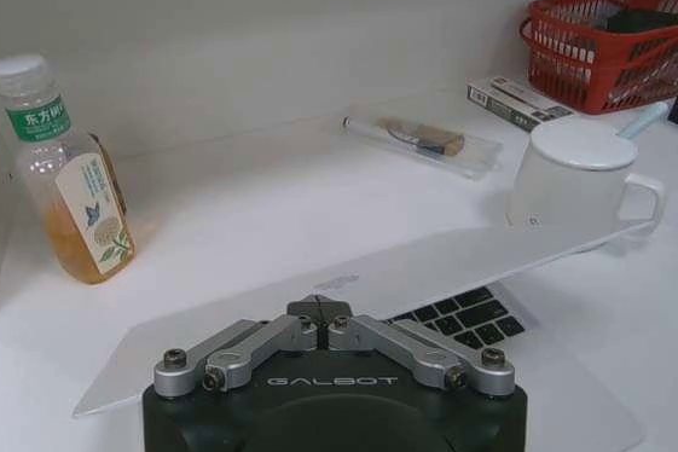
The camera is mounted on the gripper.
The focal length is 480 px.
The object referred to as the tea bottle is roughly 20.2 centimetres long.
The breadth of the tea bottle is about 6.6 centimetres.
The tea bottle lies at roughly 38.0 centimetres from the camera.
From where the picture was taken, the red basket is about 57.4 centimetres away.
